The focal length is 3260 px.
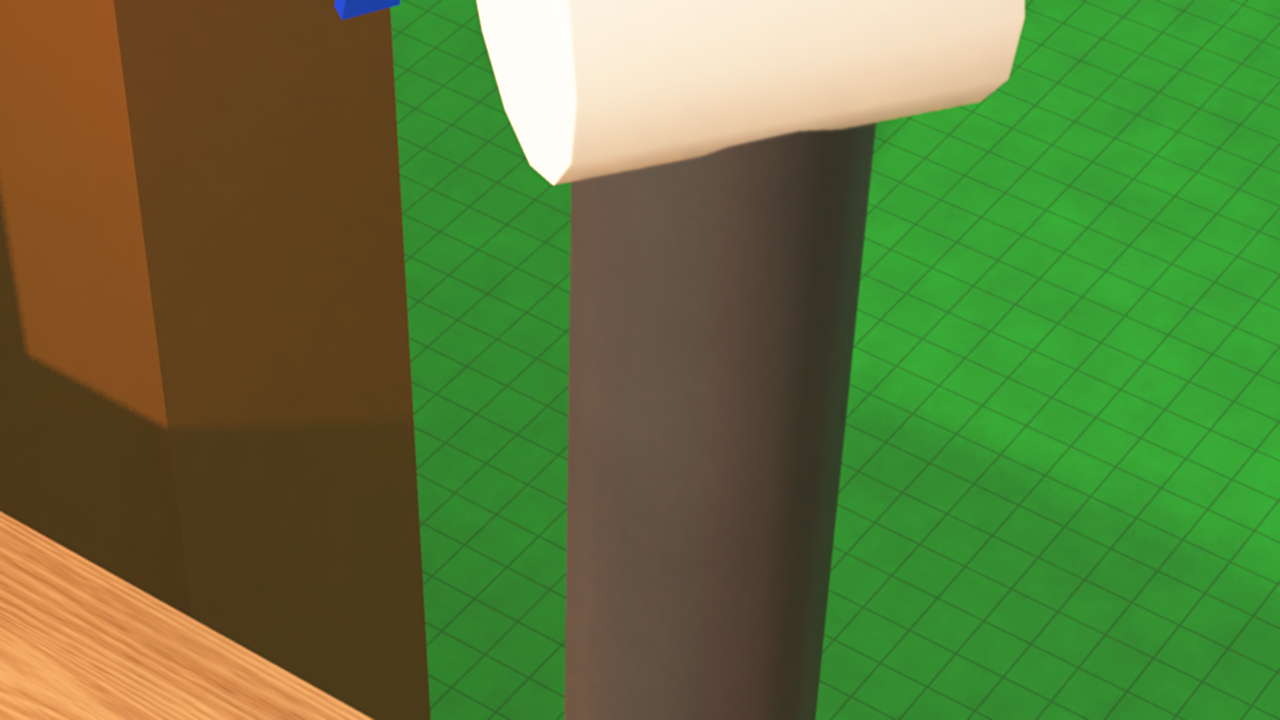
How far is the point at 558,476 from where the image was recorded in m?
2.516

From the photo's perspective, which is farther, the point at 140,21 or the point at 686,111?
the point at 140,21

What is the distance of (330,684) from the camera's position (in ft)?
6.493

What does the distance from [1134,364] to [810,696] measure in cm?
175.7

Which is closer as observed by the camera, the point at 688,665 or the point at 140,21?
the point at 688,665

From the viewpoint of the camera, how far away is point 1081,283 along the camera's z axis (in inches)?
105.81

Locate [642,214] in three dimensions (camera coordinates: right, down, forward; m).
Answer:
(0.001, -0.033, 0.743)

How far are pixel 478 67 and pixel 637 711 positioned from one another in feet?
6.777

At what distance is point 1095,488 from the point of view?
2.510 meters

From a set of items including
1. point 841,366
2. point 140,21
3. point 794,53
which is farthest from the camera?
point 140,21

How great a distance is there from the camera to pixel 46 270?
1696mm

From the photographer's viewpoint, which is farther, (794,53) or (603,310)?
(603,310)

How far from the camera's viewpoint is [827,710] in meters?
2.341

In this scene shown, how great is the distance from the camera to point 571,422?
0.822m

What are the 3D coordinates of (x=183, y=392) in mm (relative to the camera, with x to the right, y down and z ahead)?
(-240, 17, 1712)

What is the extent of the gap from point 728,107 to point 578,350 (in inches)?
4.72

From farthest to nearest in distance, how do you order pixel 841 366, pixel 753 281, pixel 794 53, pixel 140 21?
1. pixel 140 21
2. pixel 841 366
3. pixel 753 281
4. pixel 794 53

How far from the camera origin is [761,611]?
840 millimetres

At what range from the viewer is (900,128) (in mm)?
2838

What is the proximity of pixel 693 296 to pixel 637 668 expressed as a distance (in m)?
0.140

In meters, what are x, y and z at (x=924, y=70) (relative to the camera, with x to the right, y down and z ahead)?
(0.062, -0.063, 0.707)

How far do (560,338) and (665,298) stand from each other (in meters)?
1.878

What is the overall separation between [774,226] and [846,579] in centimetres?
171.2
